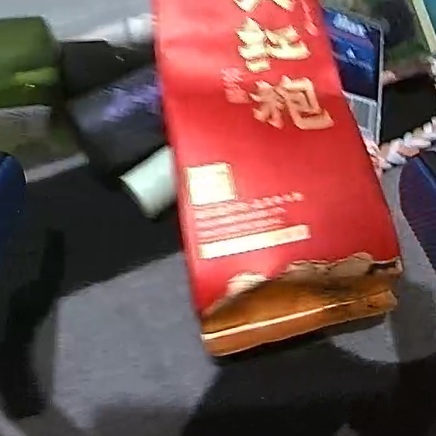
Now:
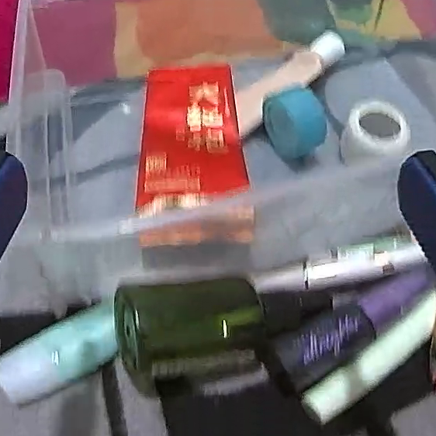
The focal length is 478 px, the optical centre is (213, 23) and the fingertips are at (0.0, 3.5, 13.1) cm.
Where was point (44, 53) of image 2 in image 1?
out of view
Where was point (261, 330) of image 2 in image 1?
[58, 84]
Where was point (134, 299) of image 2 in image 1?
out of view
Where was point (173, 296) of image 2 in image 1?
out of view
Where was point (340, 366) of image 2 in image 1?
[167, 137]
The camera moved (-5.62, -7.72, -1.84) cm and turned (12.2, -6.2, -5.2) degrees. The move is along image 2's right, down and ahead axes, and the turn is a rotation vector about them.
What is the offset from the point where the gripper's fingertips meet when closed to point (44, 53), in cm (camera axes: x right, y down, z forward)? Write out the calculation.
Match in image 1: out of view, so can't triangulate
Estimated depth ≈ 28.6 cm
Right of the camera ≈ -10.6 cm
Down from the camera ≈ 1.9 cm
Offset = (right, down, depth) - fingertips = (-10.6, 1.9, 28.6) - (0.0, 3.5, 13.1) = (-10.6, -1.6, 15.5) cm
Between the fingers? no
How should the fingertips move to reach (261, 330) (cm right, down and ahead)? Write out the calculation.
Match in image 1: (58, 84)
Lens distortion: too large to triangulate
Estimated depth ≈ 15.6 cm
Right of the camera ≈ 1.9 cm
Down from the camera ≈ 11.8 cm
Offset = (right, down, depth) - fingertips = (1.9, 11.8, 15.6) - (0.0, 3.5, 13.1) = (1.9, 8.3, 2.5) cm
Between the fingers? no
